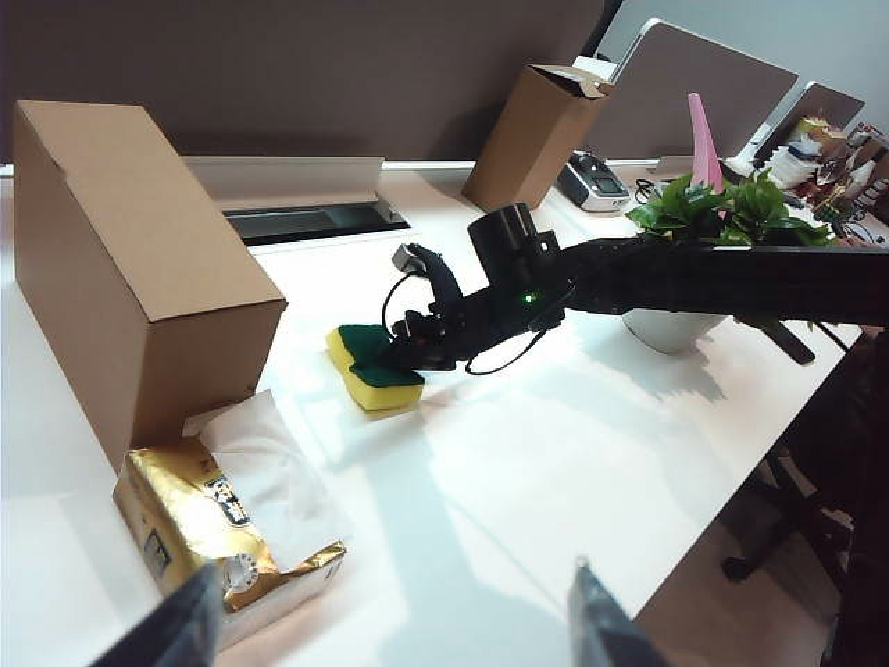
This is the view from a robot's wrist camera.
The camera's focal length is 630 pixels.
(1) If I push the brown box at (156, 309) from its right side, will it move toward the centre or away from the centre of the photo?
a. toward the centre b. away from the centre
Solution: b
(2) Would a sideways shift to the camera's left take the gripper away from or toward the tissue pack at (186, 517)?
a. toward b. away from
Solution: a
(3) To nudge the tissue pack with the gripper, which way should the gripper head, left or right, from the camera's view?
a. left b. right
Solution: a
